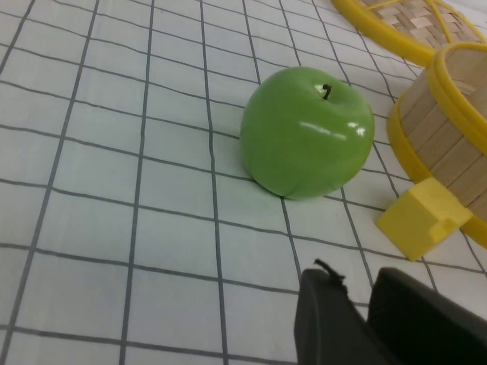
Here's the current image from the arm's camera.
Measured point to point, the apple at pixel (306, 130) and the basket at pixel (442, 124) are 5.8 in apart.
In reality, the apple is 3.0 in wide.
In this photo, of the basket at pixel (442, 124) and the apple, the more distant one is the basket.
